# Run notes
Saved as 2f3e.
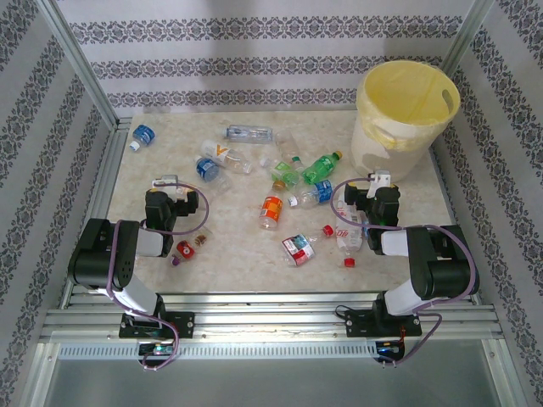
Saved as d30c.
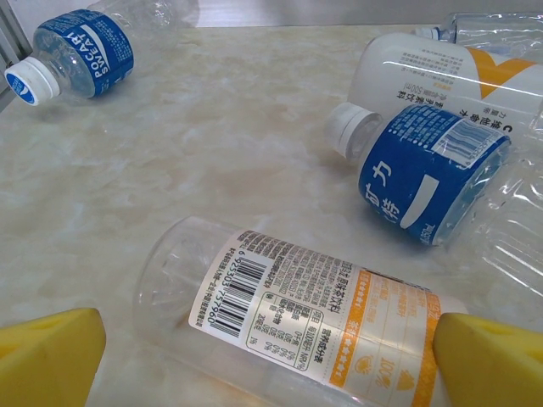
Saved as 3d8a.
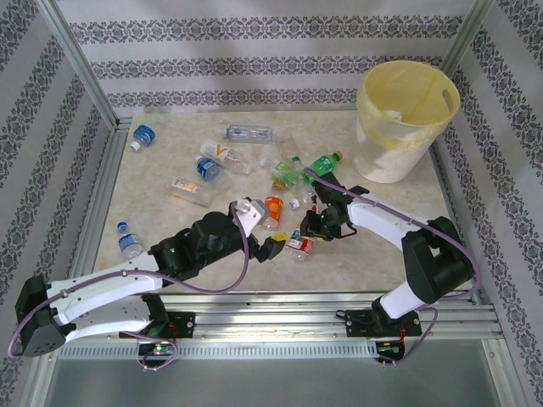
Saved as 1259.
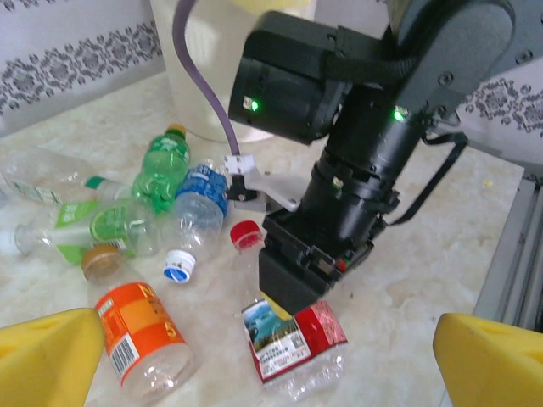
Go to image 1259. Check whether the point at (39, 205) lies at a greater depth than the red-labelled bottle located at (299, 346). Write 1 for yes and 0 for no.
1

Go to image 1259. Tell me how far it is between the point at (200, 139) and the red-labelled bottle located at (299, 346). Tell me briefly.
Somewhere around 38.6 cm.

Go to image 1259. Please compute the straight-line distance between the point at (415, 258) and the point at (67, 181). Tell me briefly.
roughly 43.3 cm

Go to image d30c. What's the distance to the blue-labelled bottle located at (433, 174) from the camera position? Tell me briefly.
Close to 15.2 cm.

